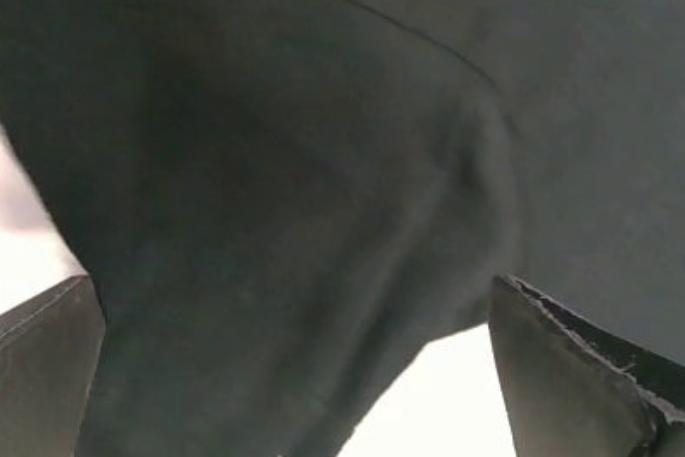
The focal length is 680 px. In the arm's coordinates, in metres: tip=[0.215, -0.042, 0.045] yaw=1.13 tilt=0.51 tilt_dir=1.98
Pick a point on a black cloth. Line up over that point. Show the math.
Black cloth: pixel (270, 276)
Going straight down, the gripper lands at: (249, 209)
Error right in the picture ≈ 0.005 m
Error up in the picture ≈ -0.022 m
Picture right, in the arm's axes = (cos(yaw), sin(yaw)) = (cos(1.13), sin(1.13)) = (0.427, 0.904)
Picture up, in the arm's axes = (-sin(yaw), cos(yaw)) = (-0.904, 0.427)
Move = error right × picture right + error up × picture up = 0.005 × (0.427, 0.904) + (-0.022) × (-0.904, 0.427) = (0.022, -0.005) m
New position = tip + move = (0.215, -0.042) + (0.022, -0.005) = (0.237, -0.047) m
Length of the move = √(0.022² + (-0.005)²) = 0.023 m
Lined up already (within 0.02 m)? 0.023 ≥ 0.02, so no
